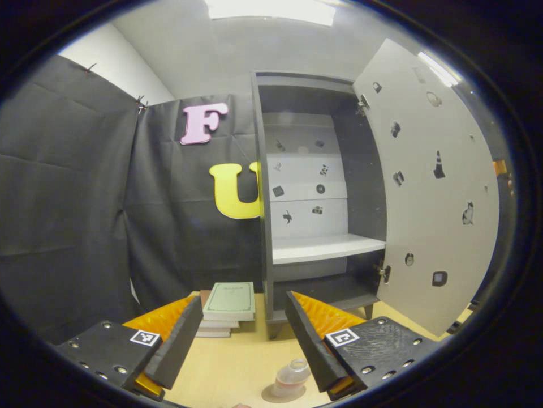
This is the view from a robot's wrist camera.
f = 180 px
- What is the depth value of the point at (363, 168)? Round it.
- approximately 60cm
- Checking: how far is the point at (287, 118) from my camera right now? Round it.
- approximately 78cm
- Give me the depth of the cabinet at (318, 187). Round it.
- approximately 76cm
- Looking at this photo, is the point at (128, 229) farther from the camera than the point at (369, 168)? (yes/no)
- yes
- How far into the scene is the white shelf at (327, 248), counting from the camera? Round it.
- approximately 50cm
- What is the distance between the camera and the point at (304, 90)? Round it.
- approximately 54cm
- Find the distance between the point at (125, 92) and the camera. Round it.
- approximately 72cm
